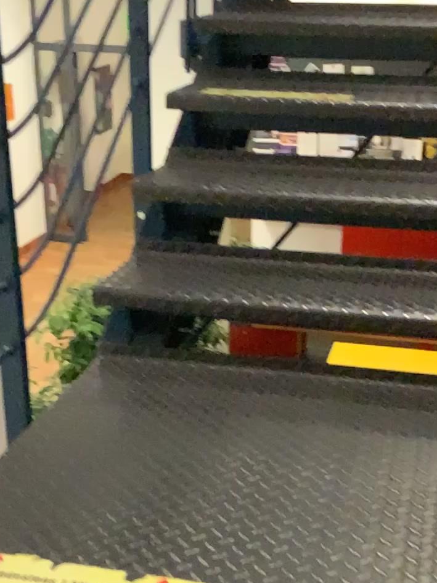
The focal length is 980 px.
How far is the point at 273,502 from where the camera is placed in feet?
5.42

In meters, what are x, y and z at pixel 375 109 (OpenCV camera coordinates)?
(0.42, -0.49, 2.71)

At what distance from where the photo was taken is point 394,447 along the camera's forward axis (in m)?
1.85

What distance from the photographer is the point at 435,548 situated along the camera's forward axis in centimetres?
152

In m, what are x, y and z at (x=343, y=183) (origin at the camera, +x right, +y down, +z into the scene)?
(0.31, -0.27, 2.49)

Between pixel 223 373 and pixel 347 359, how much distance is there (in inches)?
10.9

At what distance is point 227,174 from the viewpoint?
2.57 meters

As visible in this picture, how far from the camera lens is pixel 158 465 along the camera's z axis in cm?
178

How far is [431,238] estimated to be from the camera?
7.62 ft

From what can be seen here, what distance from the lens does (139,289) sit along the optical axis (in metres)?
2.30

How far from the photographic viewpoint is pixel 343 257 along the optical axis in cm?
238

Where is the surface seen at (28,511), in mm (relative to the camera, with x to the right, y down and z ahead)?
(-316, 366, 1609)

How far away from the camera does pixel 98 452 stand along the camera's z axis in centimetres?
183
